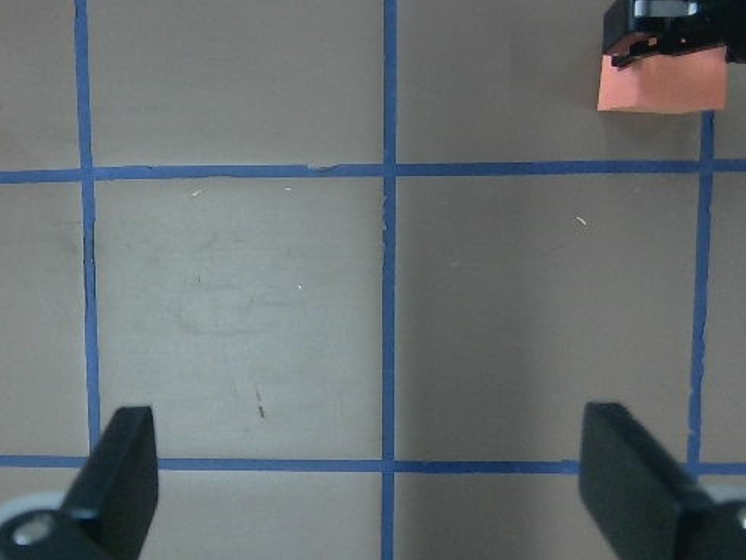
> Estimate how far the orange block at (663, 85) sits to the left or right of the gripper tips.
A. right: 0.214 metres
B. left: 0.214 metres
A.
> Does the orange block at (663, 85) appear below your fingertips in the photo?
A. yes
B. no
B.
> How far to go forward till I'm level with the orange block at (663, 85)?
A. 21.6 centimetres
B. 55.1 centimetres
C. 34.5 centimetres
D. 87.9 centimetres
C.
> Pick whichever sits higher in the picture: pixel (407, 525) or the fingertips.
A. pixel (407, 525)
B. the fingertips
B.
